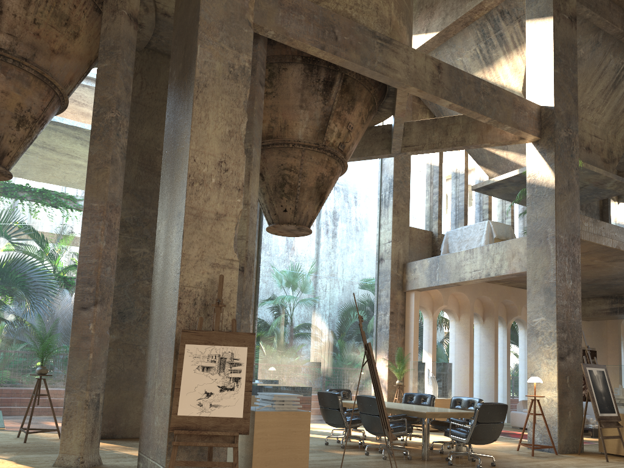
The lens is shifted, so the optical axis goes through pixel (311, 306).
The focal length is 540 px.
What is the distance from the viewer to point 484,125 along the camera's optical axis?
1034cm

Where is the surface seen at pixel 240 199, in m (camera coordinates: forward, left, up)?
(5.74, 0.77, 1.15)

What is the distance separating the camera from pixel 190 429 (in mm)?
4714

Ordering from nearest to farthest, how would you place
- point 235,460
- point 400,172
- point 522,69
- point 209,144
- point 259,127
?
1. point 235,460
2. point 209,144
3. point 259,127
4. point 522,69
5. point 400,172

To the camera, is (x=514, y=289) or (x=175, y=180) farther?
(x=514, y=289)

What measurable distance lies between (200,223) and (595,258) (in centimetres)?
928

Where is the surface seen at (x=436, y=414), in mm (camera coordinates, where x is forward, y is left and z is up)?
(7723, -1788, -1553)

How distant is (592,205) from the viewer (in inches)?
724

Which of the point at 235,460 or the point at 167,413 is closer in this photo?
the point at 235,460

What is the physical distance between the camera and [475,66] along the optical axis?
12880 millimetres

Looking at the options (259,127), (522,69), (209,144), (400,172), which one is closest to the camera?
(209,144)

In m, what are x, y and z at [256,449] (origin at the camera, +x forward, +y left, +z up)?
(6.02, 0.63, -1.61)

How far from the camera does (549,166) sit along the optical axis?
9773mm

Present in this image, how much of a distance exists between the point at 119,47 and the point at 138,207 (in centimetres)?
263

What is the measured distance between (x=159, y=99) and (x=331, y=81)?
292 centimetres

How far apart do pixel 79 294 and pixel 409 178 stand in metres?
9.88

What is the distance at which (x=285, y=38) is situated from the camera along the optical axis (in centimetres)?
731

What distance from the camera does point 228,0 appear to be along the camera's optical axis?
231 inches

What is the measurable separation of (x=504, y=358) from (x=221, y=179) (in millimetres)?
12188

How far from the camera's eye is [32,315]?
3532cm

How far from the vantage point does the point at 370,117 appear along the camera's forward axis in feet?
31.7

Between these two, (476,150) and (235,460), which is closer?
(235,460)

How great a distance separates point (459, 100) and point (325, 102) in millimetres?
2260
